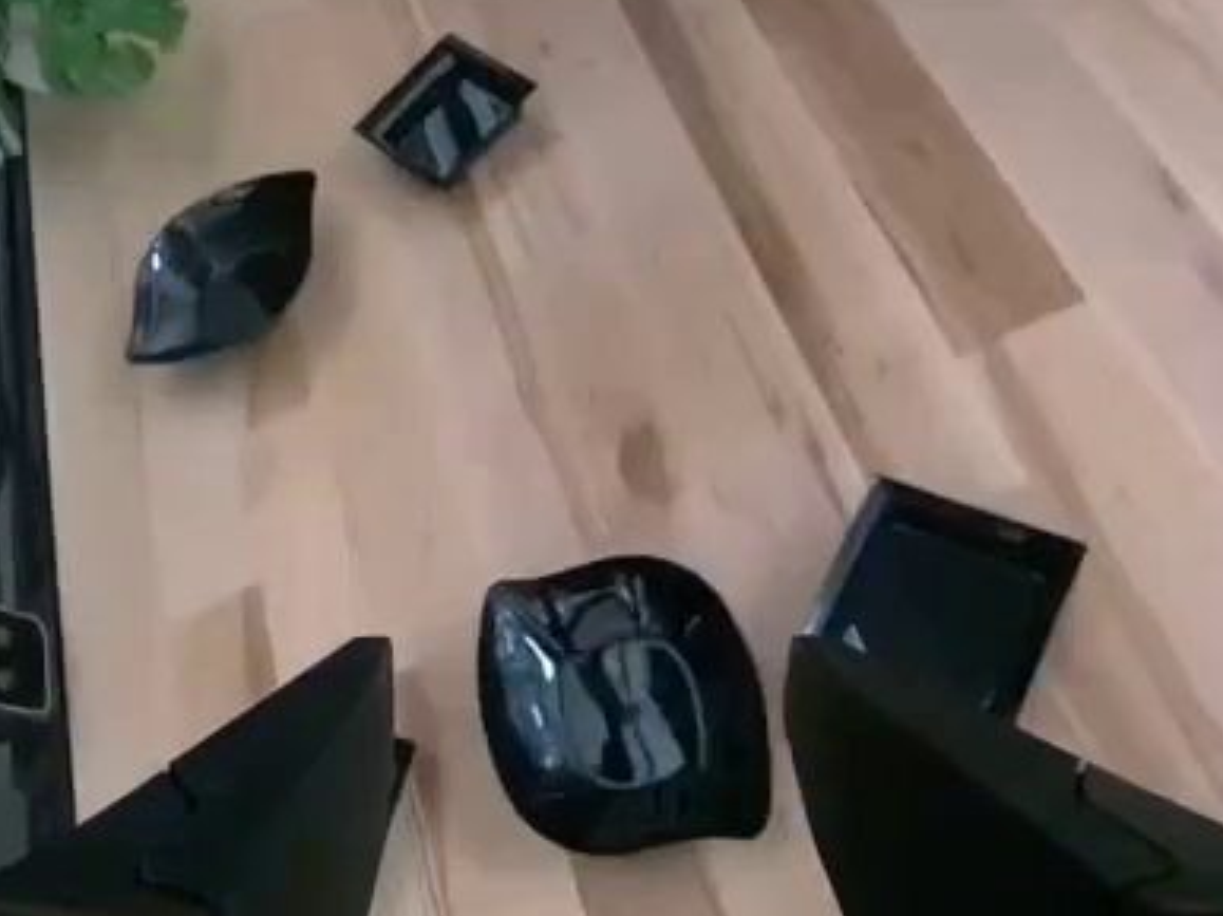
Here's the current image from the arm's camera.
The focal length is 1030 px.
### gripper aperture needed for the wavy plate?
0.083 m.

